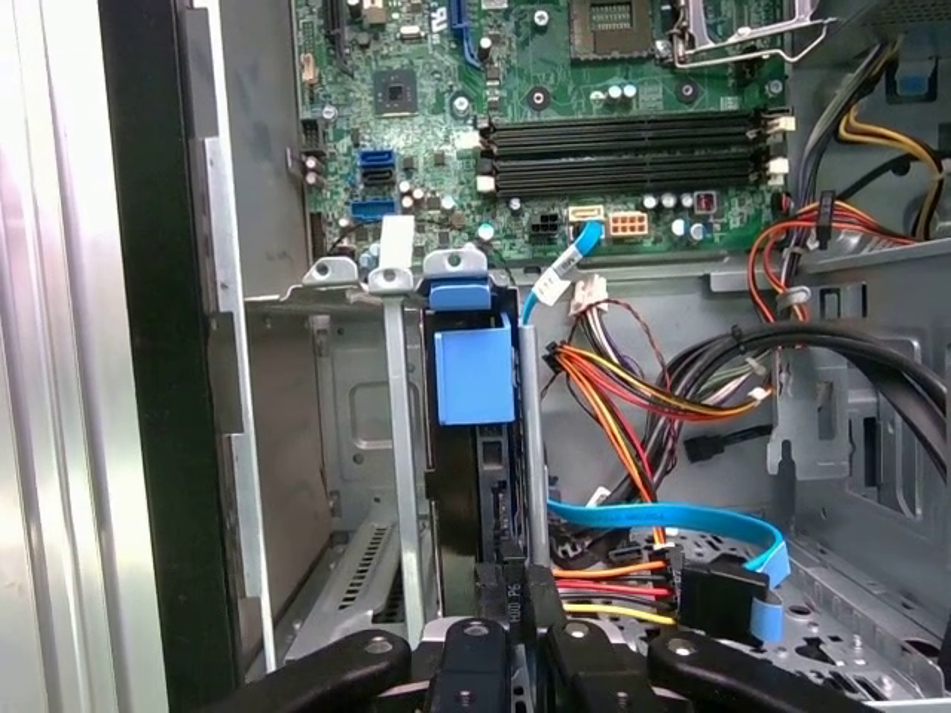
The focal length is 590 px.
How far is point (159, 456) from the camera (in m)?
0.147
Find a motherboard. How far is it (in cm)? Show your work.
Location: (510, 122)
Edges: (303, 132), (782, 132)
Span in pixels = 782 - 303 = 479 px
Actual span ≈ 23.2 cm
Depth = focal length · actual span / span in pixels = 590 · 23.2 / 479 = 28.6 cm
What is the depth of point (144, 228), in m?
0.143
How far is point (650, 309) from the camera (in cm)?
31.0
